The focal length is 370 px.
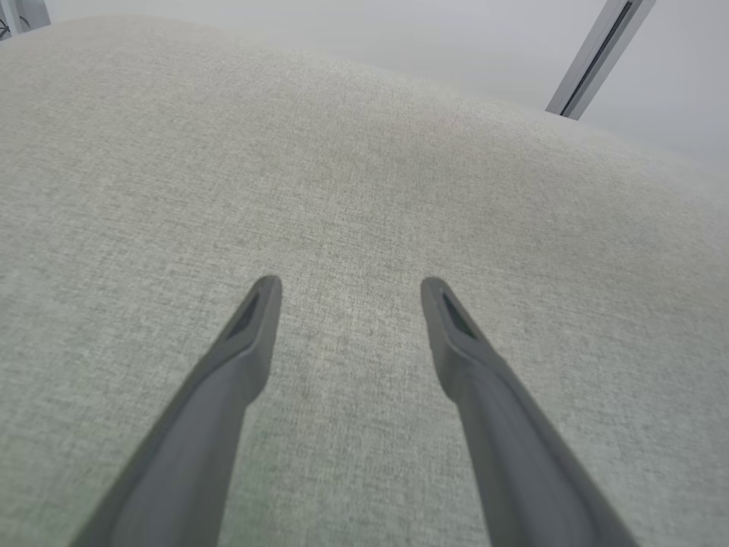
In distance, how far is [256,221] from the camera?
16.7 cm

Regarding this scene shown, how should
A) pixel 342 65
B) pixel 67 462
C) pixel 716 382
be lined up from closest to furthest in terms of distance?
1. pixel 67 462
2. pixel 716 382
3. pixel 342 65

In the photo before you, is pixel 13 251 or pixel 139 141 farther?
pixel 139 141

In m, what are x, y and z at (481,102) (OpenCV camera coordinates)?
(0.107, -0.157, 0.337)

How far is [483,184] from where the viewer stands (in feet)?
0.733

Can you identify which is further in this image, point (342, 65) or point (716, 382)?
point (342, 65)

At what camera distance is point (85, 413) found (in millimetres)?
108

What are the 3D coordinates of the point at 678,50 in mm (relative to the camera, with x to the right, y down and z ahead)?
(495, -352, 555)

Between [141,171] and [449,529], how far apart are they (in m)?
0.192

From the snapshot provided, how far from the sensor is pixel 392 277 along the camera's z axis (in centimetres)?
16.2

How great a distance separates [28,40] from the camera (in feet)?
0.864

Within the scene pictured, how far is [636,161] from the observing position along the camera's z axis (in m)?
0.308

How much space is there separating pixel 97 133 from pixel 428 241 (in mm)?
180

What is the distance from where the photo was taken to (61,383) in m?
0.111

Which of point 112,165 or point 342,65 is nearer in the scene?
point 112,165

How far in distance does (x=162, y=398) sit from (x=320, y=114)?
0.653ft

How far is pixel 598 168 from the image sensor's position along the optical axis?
277 mm

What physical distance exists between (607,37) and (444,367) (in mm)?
731

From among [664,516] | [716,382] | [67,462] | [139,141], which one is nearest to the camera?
[67,462]

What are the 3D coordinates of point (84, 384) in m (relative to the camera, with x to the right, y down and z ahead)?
(-0.086, 0.034, 0.112)

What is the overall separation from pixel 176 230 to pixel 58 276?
0.044 metres

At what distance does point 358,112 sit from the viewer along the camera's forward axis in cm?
25.9

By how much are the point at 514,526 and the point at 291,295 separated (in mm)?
108
